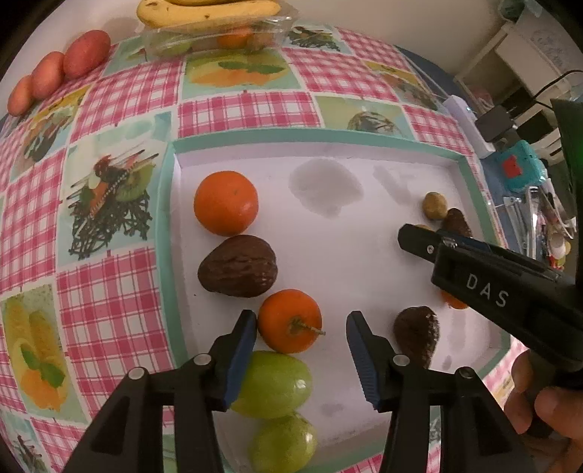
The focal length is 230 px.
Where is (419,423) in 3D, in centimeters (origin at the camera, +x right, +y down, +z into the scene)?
(3.6, 5.1, 4.1)

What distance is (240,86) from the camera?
0.596ft

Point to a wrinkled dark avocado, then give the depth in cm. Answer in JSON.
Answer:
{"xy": [239, 266], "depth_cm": 11.6}

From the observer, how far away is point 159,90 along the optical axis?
165mm

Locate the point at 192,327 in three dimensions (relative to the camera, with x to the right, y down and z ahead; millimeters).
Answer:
(-61, 54, 124)

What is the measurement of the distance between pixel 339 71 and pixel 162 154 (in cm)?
21.9

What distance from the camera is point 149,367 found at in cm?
11.0

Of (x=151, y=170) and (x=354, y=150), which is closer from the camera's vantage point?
(x=151, y=170)

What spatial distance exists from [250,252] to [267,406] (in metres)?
0.081

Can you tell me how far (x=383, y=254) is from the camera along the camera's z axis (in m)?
0.166

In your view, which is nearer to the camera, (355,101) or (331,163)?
(331,163)

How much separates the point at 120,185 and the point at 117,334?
109 mm

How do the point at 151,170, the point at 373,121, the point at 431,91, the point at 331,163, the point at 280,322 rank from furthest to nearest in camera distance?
the point at 431,91 → the point at 373,121 → the point at 331,163 → the point at 151,170 → the point at 280,322

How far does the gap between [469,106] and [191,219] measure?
0.587 m

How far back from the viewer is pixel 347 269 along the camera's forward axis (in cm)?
15.6

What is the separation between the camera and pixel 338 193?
173 mm

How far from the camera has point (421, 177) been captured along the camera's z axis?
0.203 m

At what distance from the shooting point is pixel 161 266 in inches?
4.23
